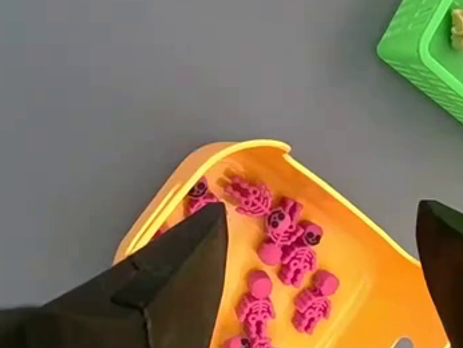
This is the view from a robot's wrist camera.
[request] Given the gripper's current pointing direction, how far ahead of the fingertips is the yellow tray at pixel column 384, row 311 (mm)? Digits only.
[reply] 94
[request] how far the pink skeleton at pixel column 313, row 305 from gripper fingers
Give it in mm. Digits only.
[reply] 132
[request] Report the horizontal and vertical correction that brings the gripper in line with the yellow tray at pixel column 384, row 311. Give it in mm. Digits only. Count right and down as positive.
[reply] [45, 104]
